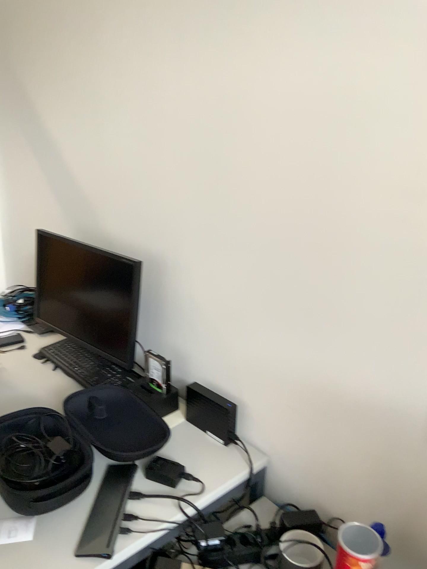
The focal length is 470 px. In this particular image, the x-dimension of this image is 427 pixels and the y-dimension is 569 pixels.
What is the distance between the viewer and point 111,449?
1263 mm

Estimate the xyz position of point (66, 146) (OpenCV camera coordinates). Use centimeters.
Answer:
(-57, -52, 186)

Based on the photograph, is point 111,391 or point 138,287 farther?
point 138,287

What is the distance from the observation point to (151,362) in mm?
1521

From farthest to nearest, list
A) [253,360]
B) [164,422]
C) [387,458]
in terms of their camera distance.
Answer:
[164,422]
[253,360]
[387,458]

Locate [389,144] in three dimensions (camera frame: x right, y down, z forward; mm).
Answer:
(336, -254, 897)

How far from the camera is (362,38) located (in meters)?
0.90

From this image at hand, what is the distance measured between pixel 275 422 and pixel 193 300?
43 centimetres

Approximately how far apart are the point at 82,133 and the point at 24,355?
2.82 ft

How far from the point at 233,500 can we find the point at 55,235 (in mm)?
1149

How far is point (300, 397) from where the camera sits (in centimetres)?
119

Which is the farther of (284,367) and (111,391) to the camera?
(111,391)

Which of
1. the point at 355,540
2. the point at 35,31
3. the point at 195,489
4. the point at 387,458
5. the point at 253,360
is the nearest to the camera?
the point at 355,540

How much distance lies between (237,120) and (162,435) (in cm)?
87

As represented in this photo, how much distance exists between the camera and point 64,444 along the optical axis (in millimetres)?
1226

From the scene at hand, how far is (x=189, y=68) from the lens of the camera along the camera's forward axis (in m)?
1.27

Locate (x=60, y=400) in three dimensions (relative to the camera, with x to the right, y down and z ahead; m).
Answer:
(-0.49, 0.39, 1.52)

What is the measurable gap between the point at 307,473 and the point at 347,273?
0.55m

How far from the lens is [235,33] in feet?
3.70

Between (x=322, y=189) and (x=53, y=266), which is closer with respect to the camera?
(x=322, y=189)

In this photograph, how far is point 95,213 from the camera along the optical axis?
1.79 meters

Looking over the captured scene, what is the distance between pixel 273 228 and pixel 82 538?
810 mm

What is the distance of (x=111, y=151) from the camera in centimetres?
163
